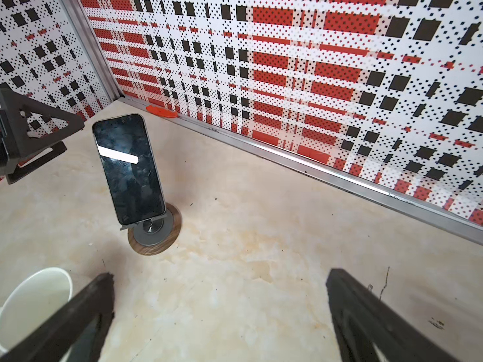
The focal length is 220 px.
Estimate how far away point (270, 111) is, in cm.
48.3
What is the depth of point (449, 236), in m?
0.34
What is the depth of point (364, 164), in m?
0.44
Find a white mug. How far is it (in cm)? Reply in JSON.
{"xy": [44, 292], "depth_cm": 28.7}
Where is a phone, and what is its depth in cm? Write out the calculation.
Position in the image: (121, 136)
Edges: (105, 175), (154, 161)
Size in the image = √((154 - 105)² + (175 - 161)²) = 51 px
True size ≈ 7.1 cm
Depth = focal length × true size / size in the image = 220 × 7.1 / 51 = 30.6 cm
